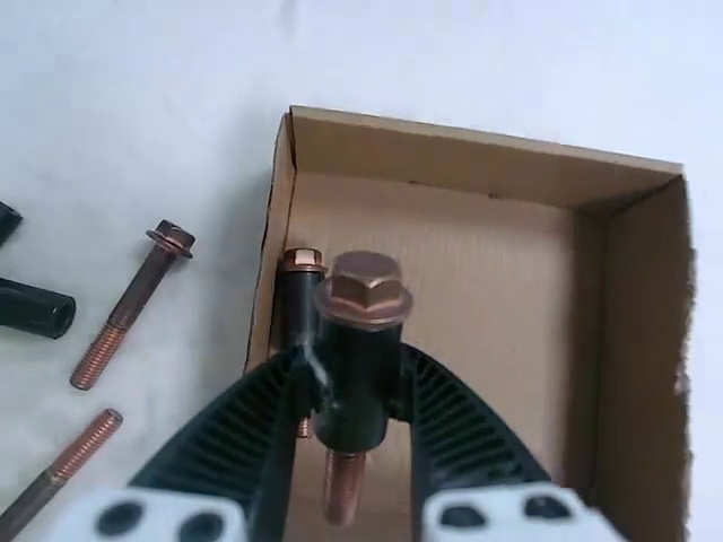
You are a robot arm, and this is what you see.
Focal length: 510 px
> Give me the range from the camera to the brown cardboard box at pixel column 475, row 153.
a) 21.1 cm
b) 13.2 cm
a
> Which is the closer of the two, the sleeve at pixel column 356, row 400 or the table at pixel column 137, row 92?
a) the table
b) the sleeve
b
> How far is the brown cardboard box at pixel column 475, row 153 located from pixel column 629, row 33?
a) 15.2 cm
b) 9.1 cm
a
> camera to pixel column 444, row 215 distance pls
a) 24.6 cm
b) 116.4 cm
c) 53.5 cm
a
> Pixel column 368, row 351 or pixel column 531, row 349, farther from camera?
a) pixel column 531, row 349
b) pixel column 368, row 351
a
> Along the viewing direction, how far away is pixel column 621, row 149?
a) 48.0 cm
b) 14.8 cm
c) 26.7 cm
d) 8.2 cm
c
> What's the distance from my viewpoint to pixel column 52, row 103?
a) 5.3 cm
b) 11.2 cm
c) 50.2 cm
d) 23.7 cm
d
